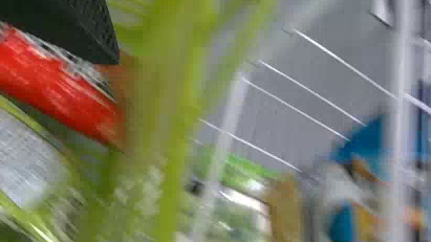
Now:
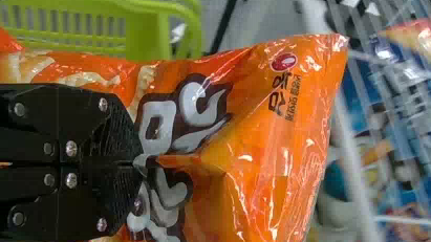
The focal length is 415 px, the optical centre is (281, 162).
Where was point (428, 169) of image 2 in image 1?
out of view
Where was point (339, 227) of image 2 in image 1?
out of view
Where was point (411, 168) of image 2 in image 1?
out of view
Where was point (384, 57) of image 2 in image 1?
out of view
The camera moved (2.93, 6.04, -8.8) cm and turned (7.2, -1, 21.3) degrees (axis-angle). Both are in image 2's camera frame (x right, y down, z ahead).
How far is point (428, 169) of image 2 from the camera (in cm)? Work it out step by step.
Match in image 1: out of view, so can't triangulate
Estimated depth: about 40.4 cm
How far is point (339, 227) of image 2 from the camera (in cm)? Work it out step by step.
Match in image 1: out of view, so can't triangulate
Estimated depth: about 45.7 cm
